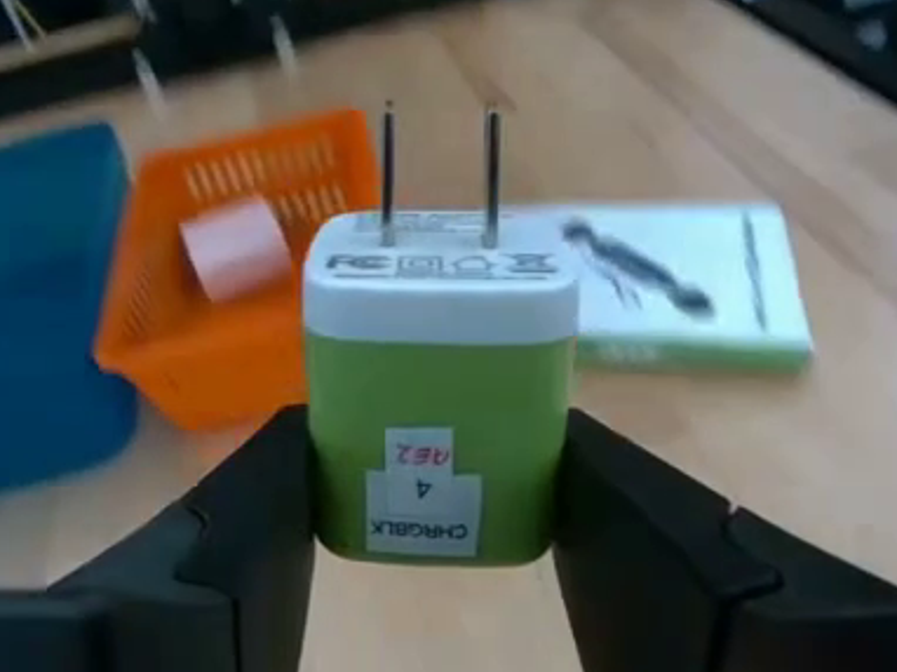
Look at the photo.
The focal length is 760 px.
### If the green cube at x=437, y=391 is towed to the left on screen, is it being pulled toward the pink square?
A. yes
B. no
A. yes

### Suppose someone pokes the pink square so it slides left in the picture; does it go away from the centre or toward the centre of the frame?
A. away from the centre
B. toward the centre
A. away from the centre

### Counting pixel rows from the top of the image, which of the green cube at x=437, y=391 or the pink square has the lower row index?
A. the green cube
B. the pink square
B. the pink square

